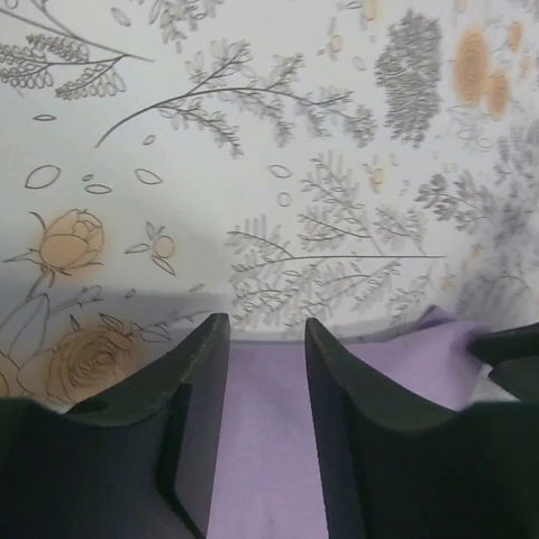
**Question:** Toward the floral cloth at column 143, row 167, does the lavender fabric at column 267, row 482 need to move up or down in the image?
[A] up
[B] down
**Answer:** A

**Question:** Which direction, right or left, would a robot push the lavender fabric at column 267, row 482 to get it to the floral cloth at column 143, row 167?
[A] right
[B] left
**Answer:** B

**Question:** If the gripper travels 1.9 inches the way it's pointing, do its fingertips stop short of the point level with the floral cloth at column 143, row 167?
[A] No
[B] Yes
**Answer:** A

